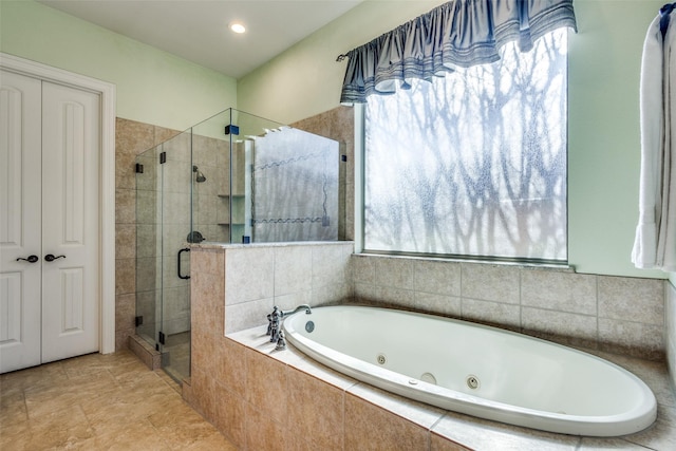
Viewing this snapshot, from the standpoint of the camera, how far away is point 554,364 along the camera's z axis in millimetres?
1412

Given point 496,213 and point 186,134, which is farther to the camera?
point 186,134

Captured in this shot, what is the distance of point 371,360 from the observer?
2.00 metres

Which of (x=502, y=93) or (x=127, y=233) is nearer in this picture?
(x=502, y=93)

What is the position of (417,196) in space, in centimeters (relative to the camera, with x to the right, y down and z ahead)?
(55, -20, 224)

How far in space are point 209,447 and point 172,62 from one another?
3.21 meters

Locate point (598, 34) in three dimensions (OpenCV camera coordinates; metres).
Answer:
(1.22, -0.89, 1.51)

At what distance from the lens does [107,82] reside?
272cm

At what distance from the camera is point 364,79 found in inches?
90.8

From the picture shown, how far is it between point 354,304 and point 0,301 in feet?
8.21

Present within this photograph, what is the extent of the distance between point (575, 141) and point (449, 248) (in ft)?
2.87

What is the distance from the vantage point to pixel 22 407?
189 cm

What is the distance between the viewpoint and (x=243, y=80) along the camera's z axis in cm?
357

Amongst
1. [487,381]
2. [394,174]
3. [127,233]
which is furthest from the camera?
[127,233]

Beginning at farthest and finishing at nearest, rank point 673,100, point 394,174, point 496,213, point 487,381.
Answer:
point 394,174 > point 496,213 > point 487,381 > point 673,100

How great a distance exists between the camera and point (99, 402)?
195cm

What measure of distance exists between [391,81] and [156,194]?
2.08 m

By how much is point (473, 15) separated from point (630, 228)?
4.36 feet

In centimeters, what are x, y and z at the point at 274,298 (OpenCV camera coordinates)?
(-38, 43, 192)

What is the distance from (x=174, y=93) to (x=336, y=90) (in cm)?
167

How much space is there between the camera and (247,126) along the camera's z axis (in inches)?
78.4

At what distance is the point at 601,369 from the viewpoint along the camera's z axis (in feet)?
4.18

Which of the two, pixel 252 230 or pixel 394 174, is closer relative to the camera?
pixel 252 230
